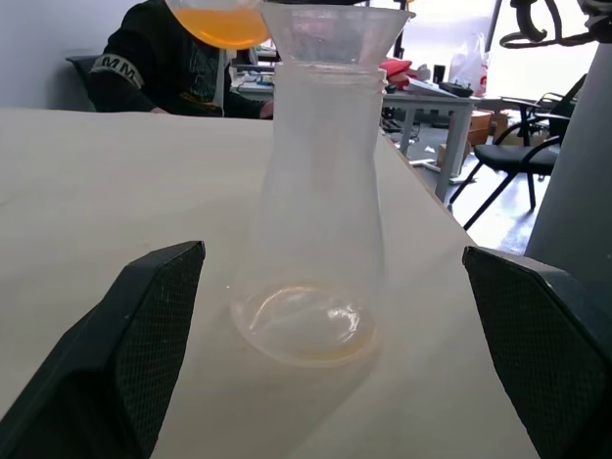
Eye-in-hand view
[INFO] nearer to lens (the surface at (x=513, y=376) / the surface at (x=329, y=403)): surface at (x=513, y=376)
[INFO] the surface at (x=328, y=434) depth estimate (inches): 5.8
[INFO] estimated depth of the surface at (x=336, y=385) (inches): 6.7
